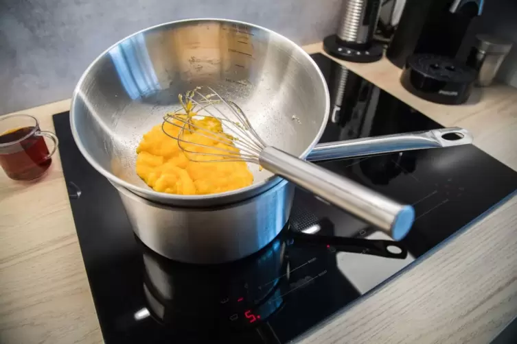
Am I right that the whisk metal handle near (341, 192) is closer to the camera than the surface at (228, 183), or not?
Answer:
yes
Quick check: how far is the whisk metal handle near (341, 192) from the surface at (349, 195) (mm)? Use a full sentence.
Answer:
Going straight from the whisk metal handle near (341, 192) to the surface at (349, 195) covers 7 millimetres.
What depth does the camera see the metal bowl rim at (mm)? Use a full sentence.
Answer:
The metal bowl rim is at a depth of 410 millimetres.
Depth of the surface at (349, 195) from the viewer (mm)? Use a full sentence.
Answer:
The distance from the camera to the surface at (349, 195) comes out to 376 millimetres.
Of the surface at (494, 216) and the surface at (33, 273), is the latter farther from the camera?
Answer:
no
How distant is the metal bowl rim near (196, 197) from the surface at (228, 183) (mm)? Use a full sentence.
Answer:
The vector from the surface at (228, 183) to the metal bowl rim near (196, 197) has a length of 136 millimetres.
